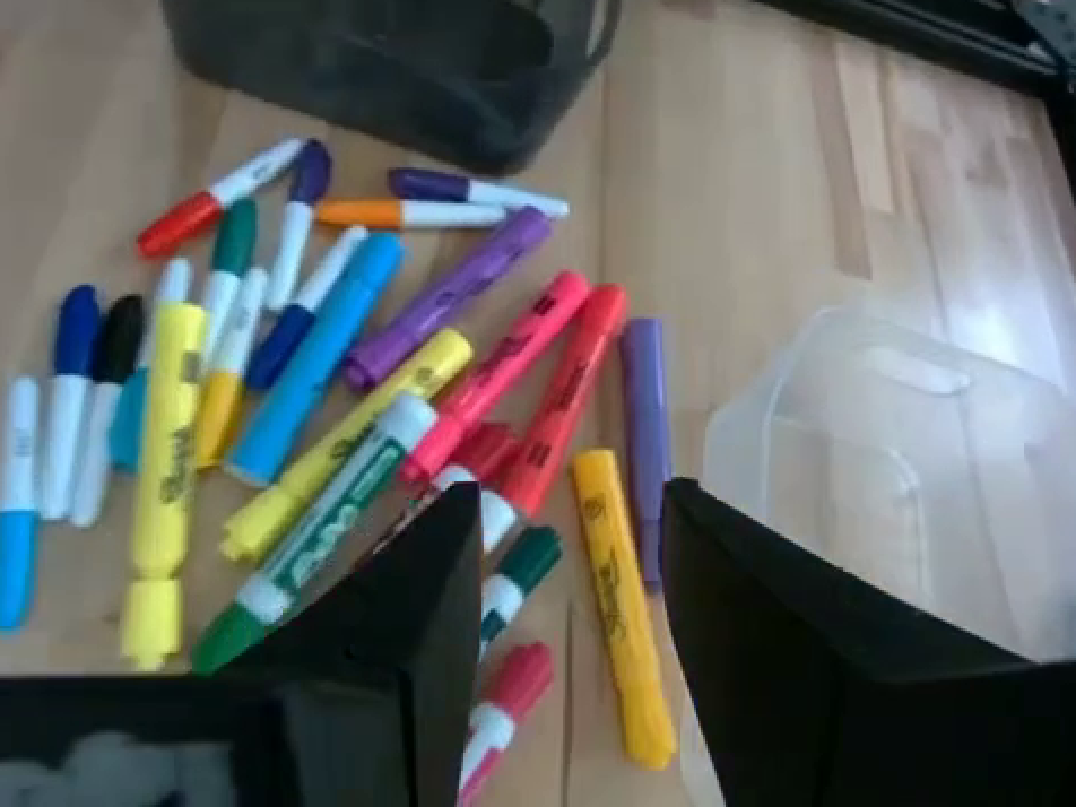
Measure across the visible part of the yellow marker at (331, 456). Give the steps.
Physical size ≈ 12.0 cm
Edge pixels: (228, 555), (459, 335)
Apparent size = √((459 - 228)² + (555 - 335)²) = 319 px
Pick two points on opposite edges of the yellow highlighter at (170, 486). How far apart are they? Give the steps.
Physical size ≈ 1.7 cm
Edge pixels: (139, 484), (193, 489)
Apparent size = √((193 - 139)² + (489 - 484)²) = 54 px
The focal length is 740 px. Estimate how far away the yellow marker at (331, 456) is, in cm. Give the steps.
Depth = focal length · physical size / apparent size = 740 · 12.0 / 319 = 27.8 cm
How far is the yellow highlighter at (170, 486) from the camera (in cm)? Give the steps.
Depth = focal length · physical size / apparent size = 740 · 1.7 / 54 = 23.3 cm
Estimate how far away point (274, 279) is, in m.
0.300
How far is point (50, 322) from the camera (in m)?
0.274
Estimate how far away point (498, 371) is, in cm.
30.6
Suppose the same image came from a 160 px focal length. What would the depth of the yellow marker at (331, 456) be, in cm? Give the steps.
Depth = focal length · physical size / apparent size = 160 · 12.0 / 319 = 6.0 cm
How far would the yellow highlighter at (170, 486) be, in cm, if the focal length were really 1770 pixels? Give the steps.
Depth = focal length · physical size / apparent size = 1770 · 1.7 / 54 = 55.7 cm
